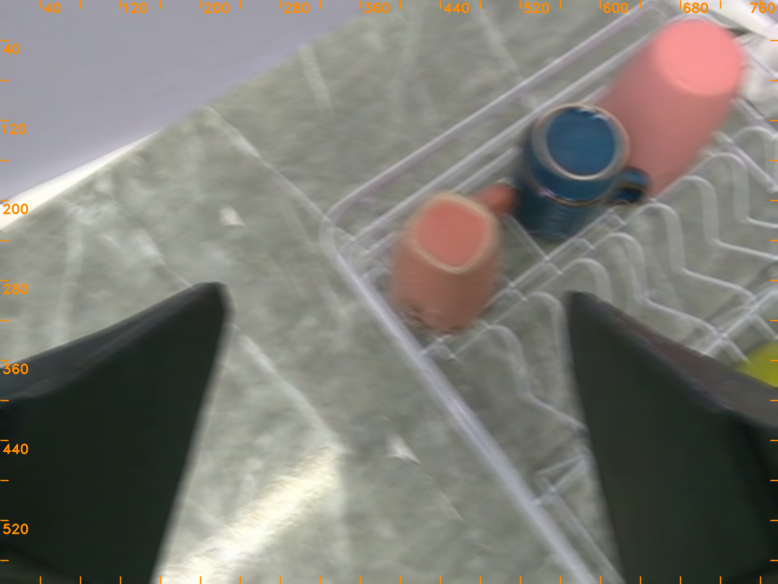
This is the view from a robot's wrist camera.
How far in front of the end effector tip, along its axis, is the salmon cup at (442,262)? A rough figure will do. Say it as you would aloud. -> ninety-six millimetres
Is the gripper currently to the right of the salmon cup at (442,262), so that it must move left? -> nope
